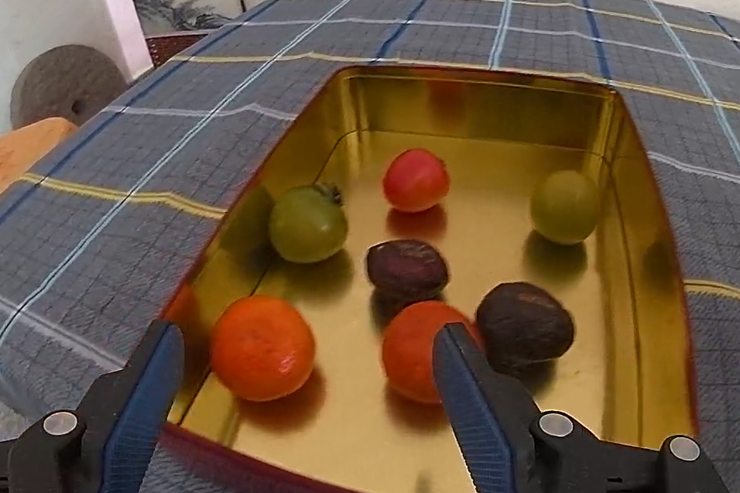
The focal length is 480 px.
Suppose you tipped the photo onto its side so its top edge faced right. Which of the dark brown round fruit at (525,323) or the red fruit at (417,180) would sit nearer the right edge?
the red fruit
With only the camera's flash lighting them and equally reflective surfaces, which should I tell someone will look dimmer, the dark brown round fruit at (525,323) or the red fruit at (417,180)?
the red fruit
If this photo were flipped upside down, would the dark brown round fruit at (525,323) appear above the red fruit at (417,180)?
yes
